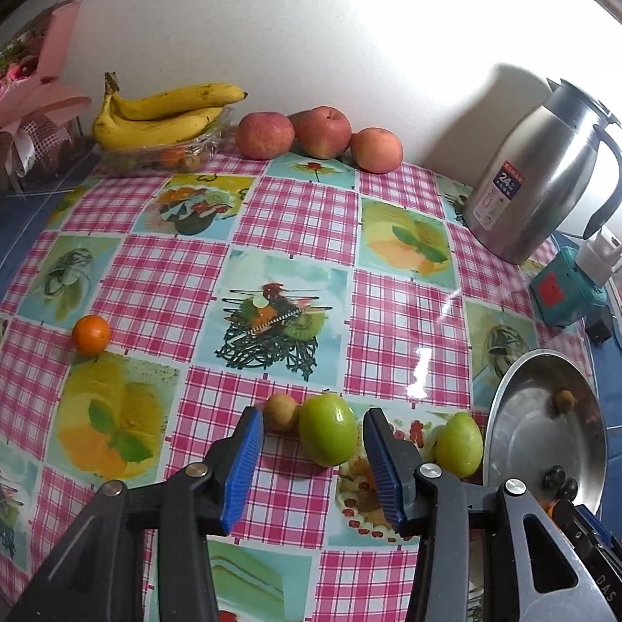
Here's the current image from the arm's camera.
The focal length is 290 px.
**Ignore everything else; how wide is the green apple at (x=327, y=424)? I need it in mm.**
38 mm, roughly.

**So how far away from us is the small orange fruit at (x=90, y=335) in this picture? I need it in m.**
0.189 m or so.

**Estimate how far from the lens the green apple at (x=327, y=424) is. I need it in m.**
I'd say 0.180 m.

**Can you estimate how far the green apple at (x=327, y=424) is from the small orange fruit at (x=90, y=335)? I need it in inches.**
Close to 7.7 in.

